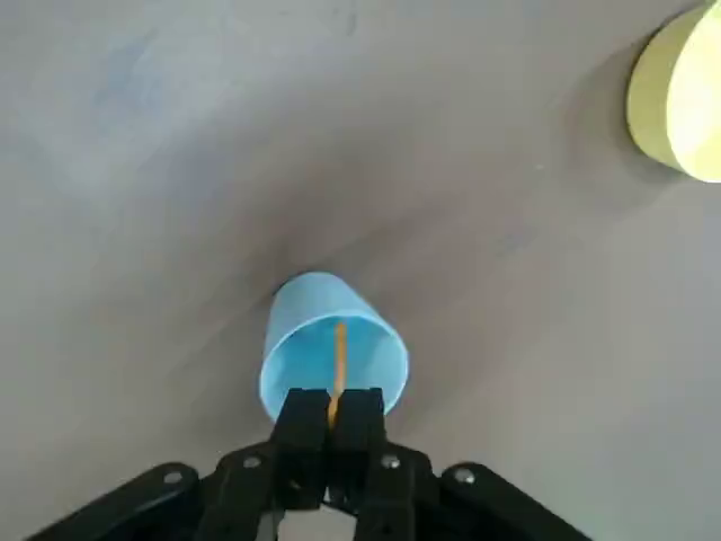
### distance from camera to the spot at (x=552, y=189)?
312mm.

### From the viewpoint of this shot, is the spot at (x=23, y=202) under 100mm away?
No.

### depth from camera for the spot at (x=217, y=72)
235mm.

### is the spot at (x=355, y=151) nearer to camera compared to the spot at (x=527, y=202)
Yes.

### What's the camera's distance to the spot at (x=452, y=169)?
288mm.

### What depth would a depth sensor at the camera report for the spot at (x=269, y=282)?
282mm.

